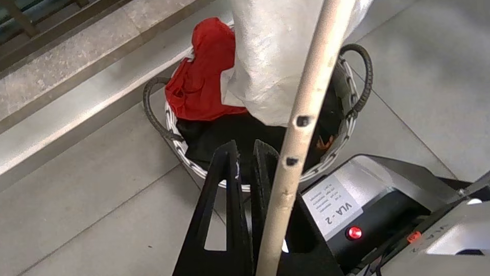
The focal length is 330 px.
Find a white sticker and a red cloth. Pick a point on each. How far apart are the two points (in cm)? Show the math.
White sticker: pixel (333, 207), depth ≈ 67.4 cm
Red cloth: pixel (192, 91), depth ≈ 65.0 cm
Offset in the image plane ≈ 36.4 cm
Depth offset = 67.4 − 65.0 = 2.4 cm
Total distance = √(offset in the image plane² + depth offset²) = √(36.4² + 2.4²) = 36.5 cm
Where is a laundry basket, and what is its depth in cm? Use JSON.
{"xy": [343, 83], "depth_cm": 65.8}
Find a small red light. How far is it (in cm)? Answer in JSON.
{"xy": [354, 234], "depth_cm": 66.4}
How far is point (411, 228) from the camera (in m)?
0.513
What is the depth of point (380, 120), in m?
0.981
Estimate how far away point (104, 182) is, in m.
0.970
